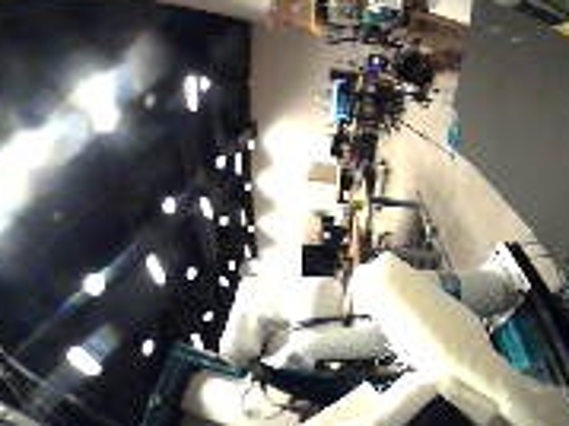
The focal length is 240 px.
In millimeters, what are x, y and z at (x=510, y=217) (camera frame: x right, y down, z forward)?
(1301, 100, 1057)

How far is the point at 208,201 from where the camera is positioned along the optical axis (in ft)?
17.087

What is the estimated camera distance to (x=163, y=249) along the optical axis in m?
4.318

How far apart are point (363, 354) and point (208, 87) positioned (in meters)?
5.034

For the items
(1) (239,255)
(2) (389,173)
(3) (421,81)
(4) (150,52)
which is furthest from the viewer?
(1) (239,255)

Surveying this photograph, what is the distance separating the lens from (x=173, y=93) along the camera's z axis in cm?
359.9

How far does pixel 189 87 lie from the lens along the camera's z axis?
371.6cm

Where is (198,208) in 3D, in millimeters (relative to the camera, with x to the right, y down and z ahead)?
(-1780, -56, 5035)

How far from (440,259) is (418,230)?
2.251 feet

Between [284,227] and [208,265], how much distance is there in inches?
95.37

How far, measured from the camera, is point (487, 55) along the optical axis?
339 millimetres

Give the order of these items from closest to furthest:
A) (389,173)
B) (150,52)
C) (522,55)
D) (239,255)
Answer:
(522,55)
(150,52)
(389,173)
(239,255)

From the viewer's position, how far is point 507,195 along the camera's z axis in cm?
32.4

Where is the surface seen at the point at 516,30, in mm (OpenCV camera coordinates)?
(426, -324, 229)

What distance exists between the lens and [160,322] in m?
4.402

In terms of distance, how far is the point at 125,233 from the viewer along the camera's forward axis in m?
3.434

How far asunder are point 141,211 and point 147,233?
1.339 feet

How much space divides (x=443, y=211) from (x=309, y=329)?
2.131 m

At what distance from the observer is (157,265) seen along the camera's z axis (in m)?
3.953

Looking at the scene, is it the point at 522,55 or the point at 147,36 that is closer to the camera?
the point at 522,55

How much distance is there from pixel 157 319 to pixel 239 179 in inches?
148.84

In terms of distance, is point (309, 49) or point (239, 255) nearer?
point (309, 49)

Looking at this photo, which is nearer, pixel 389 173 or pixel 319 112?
pixel 389 173
